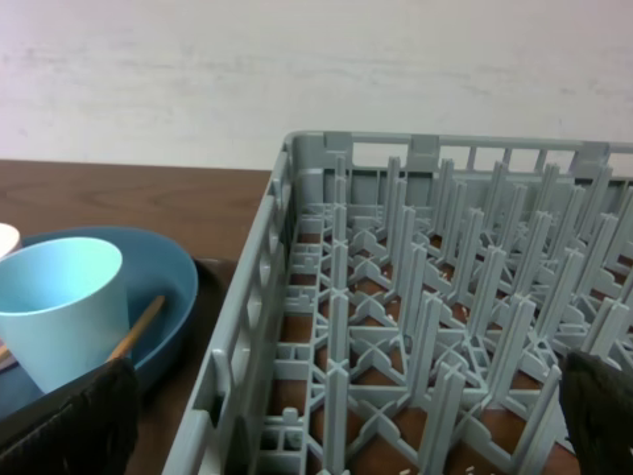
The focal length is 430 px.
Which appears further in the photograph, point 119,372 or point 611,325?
point 611,325

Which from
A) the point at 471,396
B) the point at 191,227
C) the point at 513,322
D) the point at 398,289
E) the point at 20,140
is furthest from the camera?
the point at 20,140

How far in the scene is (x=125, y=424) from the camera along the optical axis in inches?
3.69

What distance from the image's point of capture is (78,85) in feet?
1.92

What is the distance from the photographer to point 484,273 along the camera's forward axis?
291mm

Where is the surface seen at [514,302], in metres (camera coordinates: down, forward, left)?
(0.038, 0.240, -0.115)

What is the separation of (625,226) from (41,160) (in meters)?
0.75

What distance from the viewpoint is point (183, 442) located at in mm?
156

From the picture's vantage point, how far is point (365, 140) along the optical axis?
0.46 metres

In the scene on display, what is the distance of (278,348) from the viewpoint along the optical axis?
30.5 centimetres

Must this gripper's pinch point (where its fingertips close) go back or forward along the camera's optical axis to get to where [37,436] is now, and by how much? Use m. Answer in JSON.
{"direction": "back", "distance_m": 0.025}

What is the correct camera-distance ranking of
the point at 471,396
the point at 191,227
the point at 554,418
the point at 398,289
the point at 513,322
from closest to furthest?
the point at 554,418 → the point at 513,322 → the point at 471,396 → the point at 398,289 → the point at 191,227

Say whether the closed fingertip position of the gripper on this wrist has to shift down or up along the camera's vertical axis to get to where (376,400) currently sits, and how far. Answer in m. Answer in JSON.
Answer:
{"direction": "down", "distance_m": 0.070}

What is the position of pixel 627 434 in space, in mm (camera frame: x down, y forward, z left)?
(32, 66, -51)

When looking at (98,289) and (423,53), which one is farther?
(423,53)

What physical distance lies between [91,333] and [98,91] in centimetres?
44.8

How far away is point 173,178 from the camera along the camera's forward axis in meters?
0.60

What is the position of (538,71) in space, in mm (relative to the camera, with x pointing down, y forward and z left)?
(-211, 525, -283)

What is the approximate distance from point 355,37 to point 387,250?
28.4 cm

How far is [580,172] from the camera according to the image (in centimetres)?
43.1

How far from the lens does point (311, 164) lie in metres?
0.47

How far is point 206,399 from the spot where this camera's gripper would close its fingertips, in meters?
0.10

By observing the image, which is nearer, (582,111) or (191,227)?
(191,227)

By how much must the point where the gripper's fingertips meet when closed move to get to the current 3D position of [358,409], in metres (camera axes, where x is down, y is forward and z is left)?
(0.073, 0.170, -0.021)

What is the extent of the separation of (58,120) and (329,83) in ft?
1.25

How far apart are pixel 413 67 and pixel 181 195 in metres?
0.34
